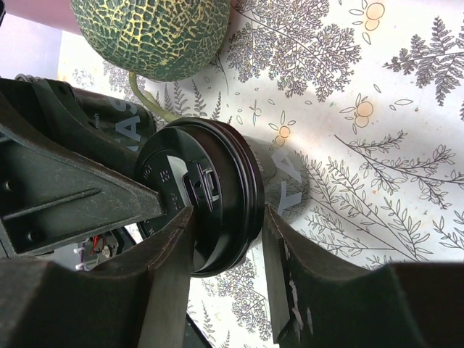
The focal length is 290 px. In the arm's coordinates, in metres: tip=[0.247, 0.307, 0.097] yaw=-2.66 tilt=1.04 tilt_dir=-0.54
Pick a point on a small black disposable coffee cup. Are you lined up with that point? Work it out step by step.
Small black disposable coffee cup: at (199, 162)
Where the gripper would land if lowered straight down: (229, 213)
Offset right in the picture ≈ -0.004 m
Offset up in the picture ≈ 0.026 m
Picture right, in the arm's axes = (cos(yaw), sin(yaw)) = (cos(-2.66), sin(-2.66)) = (-0.886, -0.463)
Picture up, in the arm's axes = (-sin(yaw), cos(yaw)) = (0.463, -0.886)
Move = offset right × picture right + offset up × picture up = -0.004 × (-0.886, -0.463) + 0.026 × (0.463, -0.886) = (0.016, -0.021) m
Goal = tip + move = (0.247, 0.307) + (0.016, -0.021) = (0.263, 0.286) m
Distance to move = √(0.016² + (-0.021)²) = 0.026 m
Lined up (within 0.02 m)? 0.026 ≥ 0.02, so no
